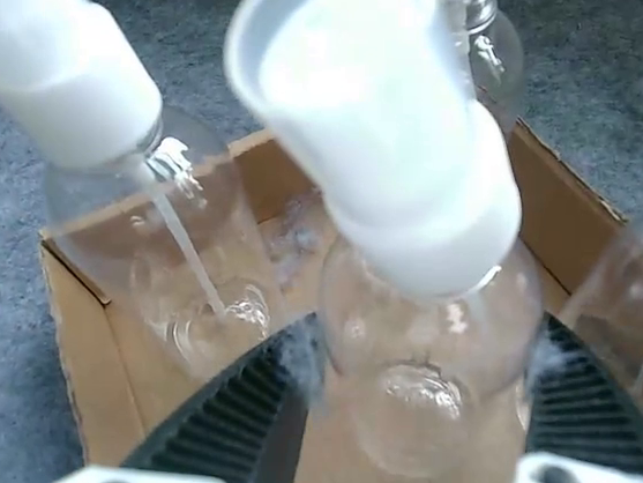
1. I'm trying to tell which is farther from the camera, pixel (89, 395) or pixel (57, 354). Reply in plain English.
Between pixel (89, 395) and pixel (57, 354), the greater distance from the camera belongs to pixel (57, 354).
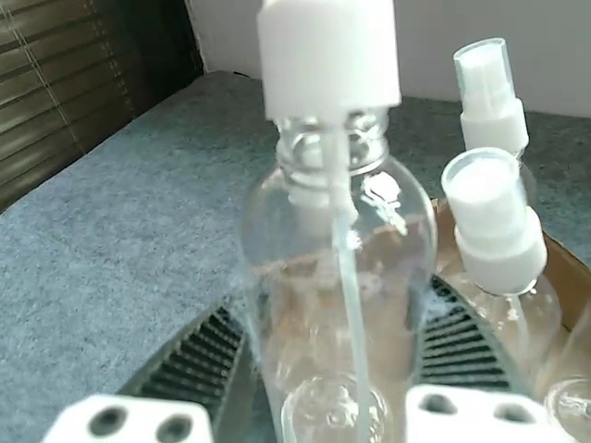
2. I'm trying to tell which is farther from the camera, pixel (539, 129) or the dark blind at (64, 82). Reply in plain English.
Between pixel (539, 129) and the dark blind at (64, 82), the greater distance from the camera belongs to the dark blind at (64, 82).
